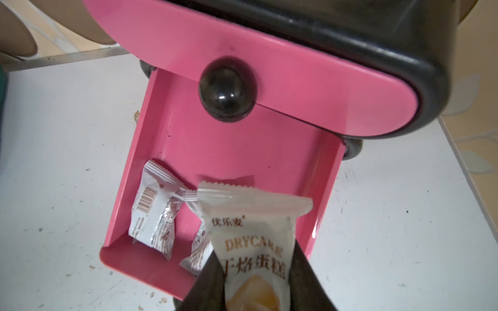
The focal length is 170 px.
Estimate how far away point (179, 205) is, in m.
0.169
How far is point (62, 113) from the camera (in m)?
0.254
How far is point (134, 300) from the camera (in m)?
0.198
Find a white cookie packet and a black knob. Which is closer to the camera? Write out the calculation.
White cookie packet: at (159, 197), depth ≈ 15.9 cm
Black knob: at (227, 83), depth ≈ 8.0 cm
Compare the depths: 8.0 < 15.9
Answer: black knob
